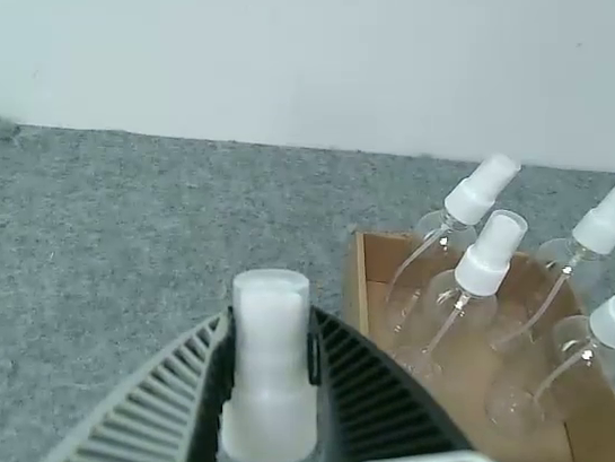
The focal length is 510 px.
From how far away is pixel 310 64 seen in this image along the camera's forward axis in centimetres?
45.7

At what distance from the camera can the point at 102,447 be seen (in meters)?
0.080

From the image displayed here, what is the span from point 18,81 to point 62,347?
275mm

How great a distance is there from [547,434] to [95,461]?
32.5cm

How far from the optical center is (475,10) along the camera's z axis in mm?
425

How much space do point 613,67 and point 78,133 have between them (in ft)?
1.593

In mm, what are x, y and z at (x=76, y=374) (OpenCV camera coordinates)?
(-137, 85, 300)

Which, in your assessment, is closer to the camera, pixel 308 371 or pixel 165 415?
pixel 165 415

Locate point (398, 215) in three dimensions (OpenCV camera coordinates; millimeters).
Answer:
(80, -14, 445)

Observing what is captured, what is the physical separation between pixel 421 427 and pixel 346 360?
25 mm

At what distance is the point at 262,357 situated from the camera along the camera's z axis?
0.414ft

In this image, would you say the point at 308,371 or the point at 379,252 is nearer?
the point at 308,371

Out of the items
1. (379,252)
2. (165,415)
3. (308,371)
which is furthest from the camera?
(379,252)

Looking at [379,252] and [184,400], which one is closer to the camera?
[184,400]

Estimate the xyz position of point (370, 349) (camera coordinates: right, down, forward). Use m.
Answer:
(0.013, 0.025, 0.107)

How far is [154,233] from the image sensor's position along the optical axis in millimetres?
394

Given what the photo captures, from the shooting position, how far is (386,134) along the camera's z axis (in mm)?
503

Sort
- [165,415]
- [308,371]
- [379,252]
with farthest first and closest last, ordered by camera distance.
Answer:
[379,252]
[308,371]
[165,415]

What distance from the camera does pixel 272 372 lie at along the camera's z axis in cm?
12.7

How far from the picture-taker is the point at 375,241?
37.9 centimetres

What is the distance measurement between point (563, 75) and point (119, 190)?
0.404m

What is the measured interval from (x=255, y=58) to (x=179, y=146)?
0.103m

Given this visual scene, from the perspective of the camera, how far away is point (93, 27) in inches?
16.85
